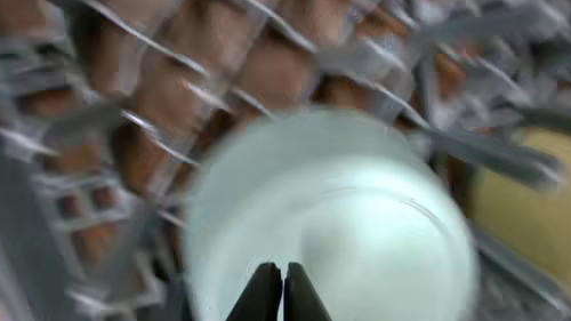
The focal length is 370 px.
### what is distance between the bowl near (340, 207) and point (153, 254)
About 12.1cm.

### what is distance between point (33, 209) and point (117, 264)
About 6.7cm.

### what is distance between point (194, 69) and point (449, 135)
About 13.2cm.

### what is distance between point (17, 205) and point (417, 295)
About 17.0cm.

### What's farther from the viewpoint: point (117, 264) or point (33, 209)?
Point (33, 209).

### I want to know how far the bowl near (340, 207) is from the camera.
About 11.8cm.

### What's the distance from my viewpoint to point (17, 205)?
About 16.4cm.

